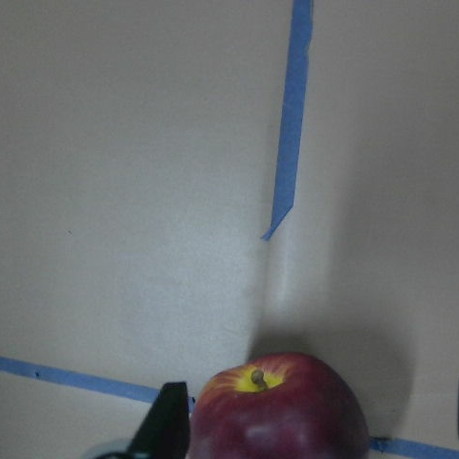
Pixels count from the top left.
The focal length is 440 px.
the red apple depth ... 18 cm
